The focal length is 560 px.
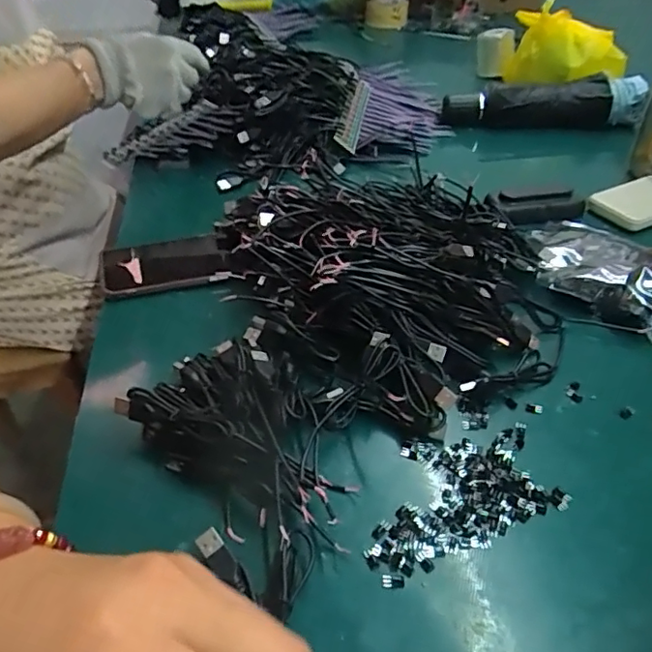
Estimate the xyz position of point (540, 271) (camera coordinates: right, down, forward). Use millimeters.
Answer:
(195, -50, 501)

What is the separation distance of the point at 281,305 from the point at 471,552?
0.795ft

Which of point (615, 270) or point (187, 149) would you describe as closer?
point (615, 270)

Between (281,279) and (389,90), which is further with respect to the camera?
(389,90)

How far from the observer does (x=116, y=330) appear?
19.88 inches

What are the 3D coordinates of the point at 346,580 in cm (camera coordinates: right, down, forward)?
(1.2, 14.4, 30.7)

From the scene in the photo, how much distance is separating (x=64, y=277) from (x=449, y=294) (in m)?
0.540

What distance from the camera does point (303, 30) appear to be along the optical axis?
3.771 ft

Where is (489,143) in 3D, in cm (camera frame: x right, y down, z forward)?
(23.4, -25.9, 79.5)

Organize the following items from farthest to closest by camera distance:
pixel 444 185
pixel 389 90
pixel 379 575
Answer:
pixel 389 90 → pixel 444 185 → pixel 379 575

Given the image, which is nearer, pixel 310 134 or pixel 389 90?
pixel 310 134

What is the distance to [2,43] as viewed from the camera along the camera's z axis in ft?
2.168

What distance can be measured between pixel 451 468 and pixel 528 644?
11.0 cm

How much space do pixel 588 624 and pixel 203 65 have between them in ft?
2.277

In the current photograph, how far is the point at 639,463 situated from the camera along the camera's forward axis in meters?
0.367

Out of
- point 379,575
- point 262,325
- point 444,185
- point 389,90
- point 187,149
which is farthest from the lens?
point 389,90

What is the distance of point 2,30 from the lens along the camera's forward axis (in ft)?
2.194

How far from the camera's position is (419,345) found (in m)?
0.404

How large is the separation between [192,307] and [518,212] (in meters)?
0.355

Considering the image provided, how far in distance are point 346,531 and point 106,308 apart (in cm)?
30.6

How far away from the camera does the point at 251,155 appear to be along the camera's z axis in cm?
69.7

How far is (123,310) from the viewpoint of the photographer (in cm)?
50.3

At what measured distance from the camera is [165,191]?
71.3 cm
